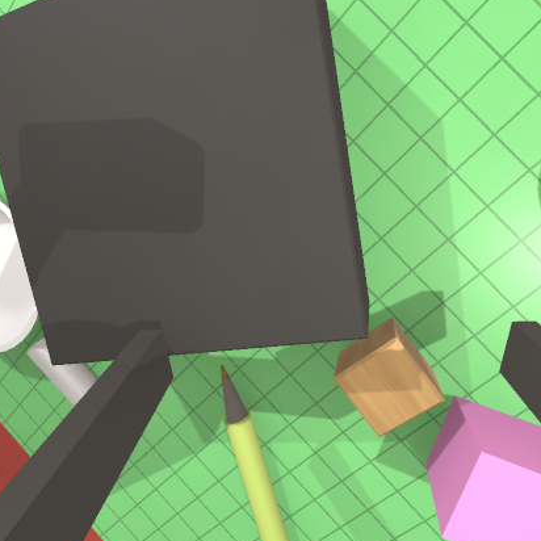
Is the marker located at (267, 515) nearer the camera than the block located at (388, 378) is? No
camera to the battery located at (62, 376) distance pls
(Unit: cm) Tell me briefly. The depth at the battery located at (62, 376) is 16.5 centimeters.
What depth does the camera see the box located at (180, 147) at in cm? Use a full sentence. The box located at (180, 147) lies at roughly 9.5 centimeters from the camera.
